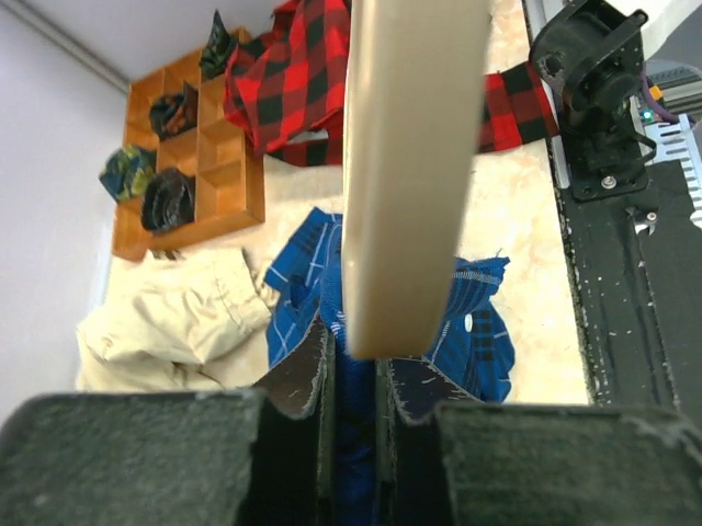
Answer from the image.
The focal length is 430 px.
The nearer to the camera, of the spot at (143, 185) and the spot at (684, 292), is the spot at (684, 292).
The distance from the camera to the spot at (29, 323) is 646 mm.
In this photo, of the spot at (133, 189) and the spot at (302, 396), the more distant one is the spot at (133, 189).
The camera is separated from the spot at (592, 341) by 417 mm.
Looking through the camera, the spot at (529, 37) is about 542 mm away.
